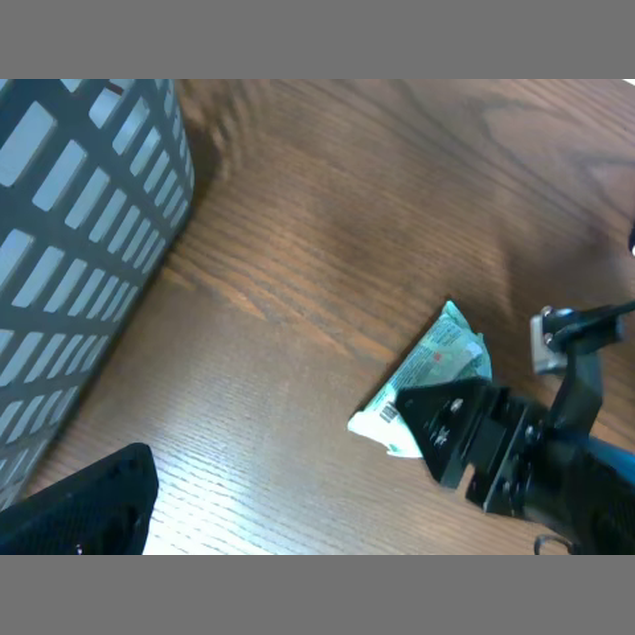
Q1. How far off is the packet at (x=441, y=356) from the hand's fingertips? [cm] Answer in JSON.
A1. {"result_cm": 23.5}

